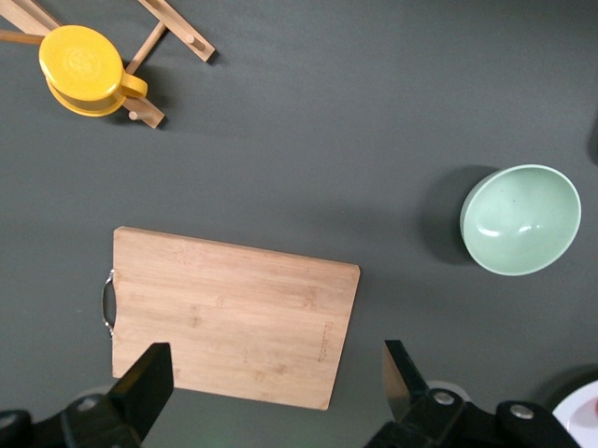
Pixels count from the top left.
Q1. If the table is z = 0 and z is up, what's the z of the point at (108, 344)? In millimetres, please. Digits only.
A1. 0

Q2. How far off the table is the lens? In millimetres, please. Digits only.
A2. 461

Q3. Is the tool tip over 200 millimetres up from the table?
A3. Yes

